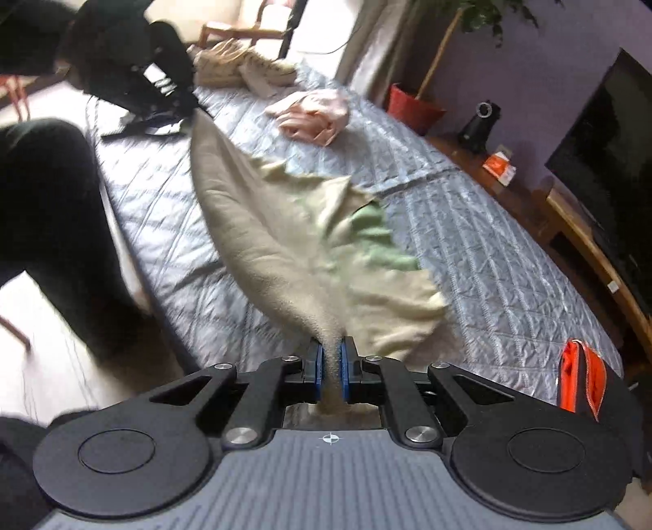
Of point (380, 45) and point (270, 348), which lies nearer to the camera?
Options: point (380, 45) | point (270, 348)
point (270, 348)

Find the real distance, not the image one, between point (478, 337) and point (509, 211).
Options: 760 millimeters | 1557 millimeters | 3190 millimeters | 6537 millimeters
760 millimeters

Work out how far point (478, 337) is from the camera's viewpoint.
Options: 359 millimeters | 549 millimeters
359 millimeters

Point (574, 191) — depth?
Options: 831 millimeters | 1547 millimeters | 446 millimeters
831 millimeters

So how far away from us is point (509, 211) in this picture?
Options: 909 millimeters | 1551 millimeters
909 millimeters

